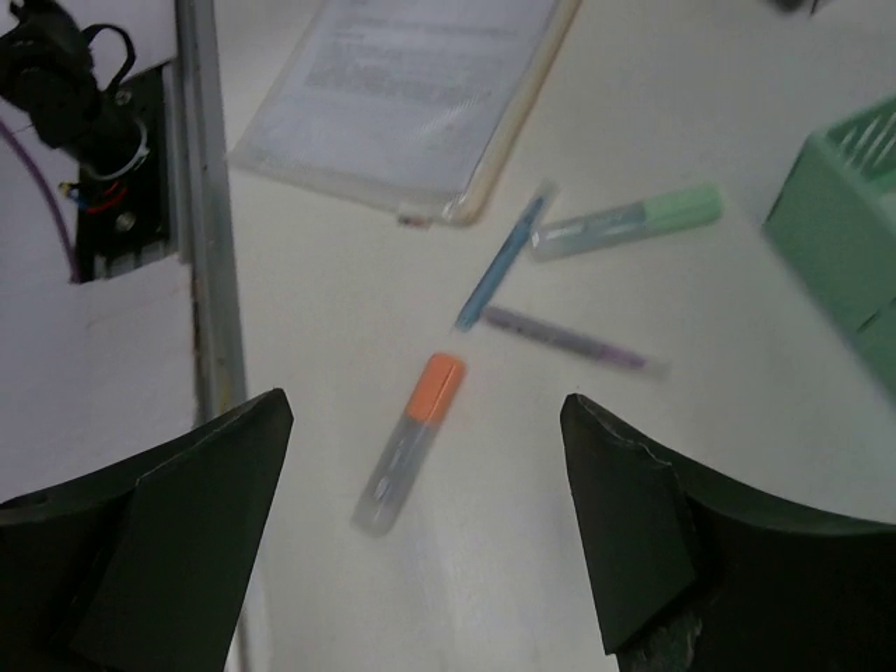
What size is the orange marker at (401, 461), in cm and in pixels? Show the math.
Physical span ≈ 12.1 cm
Edges: (367, 530), (453, 358)
Apparent span = √((453 − 367)² + (530 − 358)²) = 192 px
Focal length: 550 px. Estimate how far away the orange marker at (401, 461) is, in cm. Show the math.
Depth = focal length × physical span ÷ apparent span = 550 × 12.1 ÷ 192 = 34.7 cm
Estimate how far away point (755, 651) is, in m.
0.06
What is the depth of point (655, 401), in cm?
32.2
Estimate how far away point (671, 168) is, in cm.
36.7
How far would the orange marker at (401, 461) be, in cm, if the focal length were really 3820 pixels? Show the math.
Depth = focal length × physical span ÷ apparent span = 3820 × 12.1 ÷ 192 = 240.7 cm
